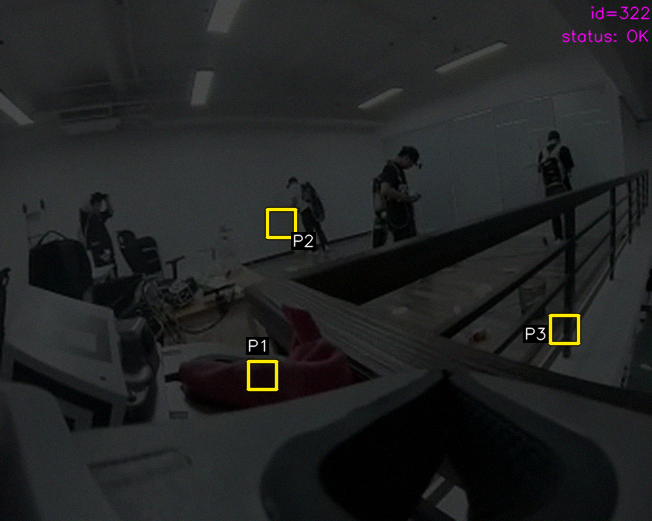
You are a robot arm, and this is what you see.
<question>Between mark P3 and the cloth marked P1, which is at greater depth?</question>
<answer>mark P3</answer>
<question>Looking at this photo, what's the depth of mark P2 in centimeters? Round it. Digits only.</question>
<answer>629</answer>
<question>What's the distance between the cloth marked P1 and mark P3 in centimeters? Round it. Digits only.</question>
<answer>155</answer>
